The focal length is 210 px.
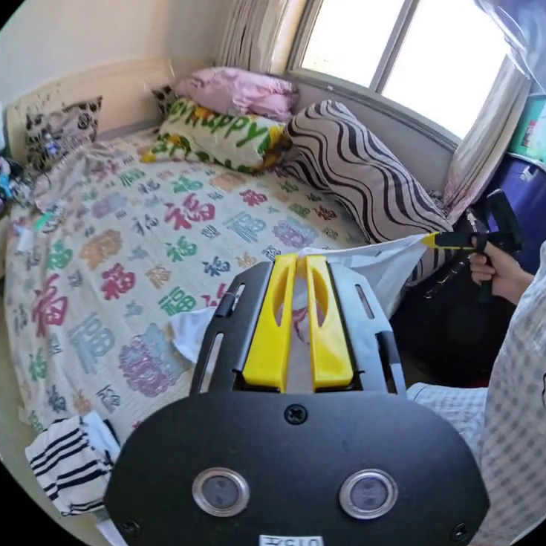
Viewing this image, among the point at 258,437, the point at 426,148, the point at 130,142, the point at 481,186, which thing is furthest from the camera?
the point at 130,142

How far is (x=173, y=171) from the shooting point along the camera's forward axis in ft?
3.283

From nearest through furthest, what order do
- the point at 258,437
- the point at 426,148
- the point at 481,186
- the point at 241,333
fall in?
the point at 258,437
the point at 241,333
the point at 481,186
the point at 426,148

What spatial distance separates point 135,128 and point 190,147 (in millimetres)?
765

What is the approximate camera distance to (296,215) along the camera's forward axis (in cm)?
96.0

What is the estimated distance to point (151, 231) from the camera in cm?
74.6

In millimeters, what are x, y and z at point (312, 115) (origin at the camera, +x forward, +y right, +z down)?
(875, 182, -811)

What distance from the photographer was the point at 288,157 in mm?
1142

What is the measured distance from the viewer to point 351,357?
0.067 metres

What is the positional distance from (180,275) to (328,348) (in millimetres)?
677

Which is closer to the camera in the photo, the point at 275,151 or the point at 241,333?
the point at 241,333

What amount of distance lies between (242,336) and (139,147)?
1624 mm

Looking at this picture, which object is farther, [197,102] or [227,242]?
[197,102]

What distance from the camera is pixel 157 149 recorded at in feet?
3.421

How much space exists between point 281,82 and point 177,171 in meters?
0.886

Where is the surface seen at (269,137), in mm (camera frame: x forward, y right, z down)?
(993, -40, -733)

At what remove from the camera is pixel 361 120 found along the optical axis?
0.975 m

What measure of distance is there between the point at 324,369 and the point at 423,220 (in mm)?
927

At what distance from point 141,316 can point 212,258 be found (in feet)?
0.989

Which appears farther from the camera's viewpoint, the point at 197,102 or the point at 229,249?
the point at 197,102

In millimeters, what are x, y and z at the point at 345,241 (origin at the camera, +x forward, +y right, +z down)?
(921, 332, -141)

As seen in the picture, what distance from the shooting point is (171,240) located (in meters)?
0.740

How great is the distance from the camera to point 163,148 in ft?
3.449
